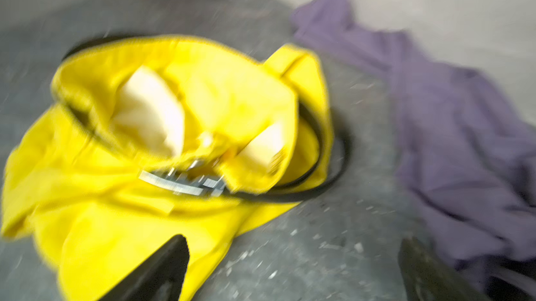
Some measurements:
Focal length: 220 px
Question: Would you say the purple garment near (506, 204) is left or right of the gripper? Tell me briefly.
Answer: For alignment with the purple garment near (506, 204), the direction of travel is right.

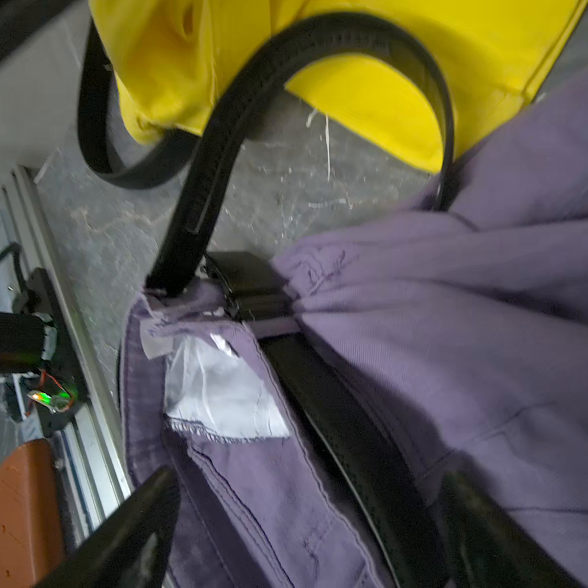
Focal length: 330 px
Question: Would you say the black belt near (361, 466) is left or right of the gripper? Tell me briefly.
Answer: For alignment with the black belt near (361, 466), the direction of travel is right.

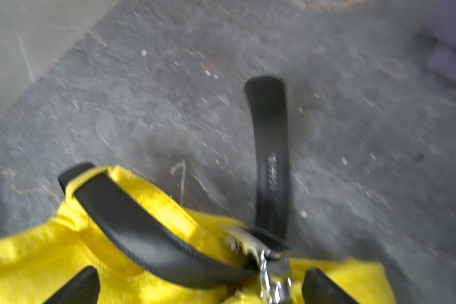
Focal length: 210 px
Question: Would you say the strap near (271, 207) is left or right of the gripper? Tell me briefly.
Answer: For alignment with the strap near (271, 207), the direction of travel is right.

